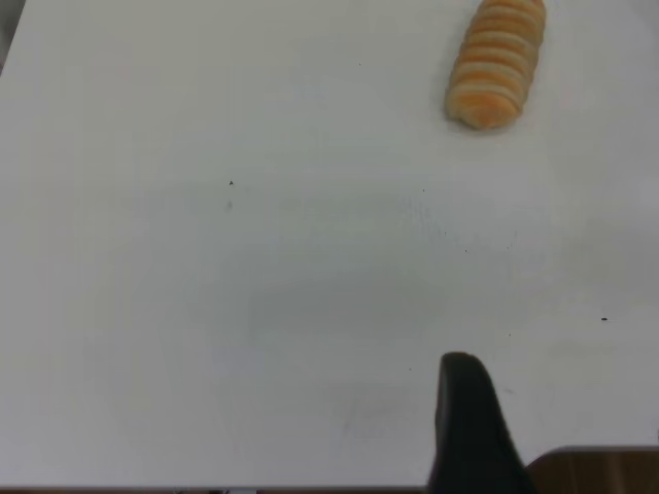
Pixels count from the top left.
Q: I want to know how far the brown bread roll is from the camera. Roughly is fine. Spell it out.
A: Fifty centimetres
